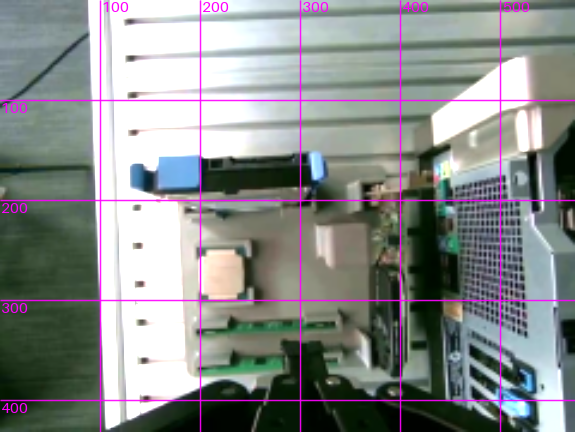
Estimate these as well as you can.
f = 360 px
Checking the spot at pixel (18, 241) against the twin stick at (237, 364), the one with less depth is the twin stick at (237, 364).
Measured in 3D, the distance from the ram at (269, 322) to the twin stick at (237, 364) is 2.0 inches.
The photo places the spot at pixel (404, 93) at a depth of 15.1 inches.
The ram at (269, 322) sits 14.0 inches from the camera.
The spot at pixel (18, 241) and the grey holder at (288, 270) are 49.1 inches apart.
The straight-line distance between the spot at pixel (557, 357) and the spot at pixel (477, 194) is 5.1 inches.
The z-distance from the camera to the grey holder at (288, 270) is 14.4 inches.
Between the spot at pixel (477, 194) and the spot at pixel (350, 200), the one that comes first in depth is the spot at pixel (477, 194).
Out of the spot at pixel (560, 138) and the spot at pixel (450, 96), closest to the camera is the spot at pixel (560, 138).
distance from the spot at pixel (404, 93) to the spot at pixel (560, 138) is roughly 7.2 inches
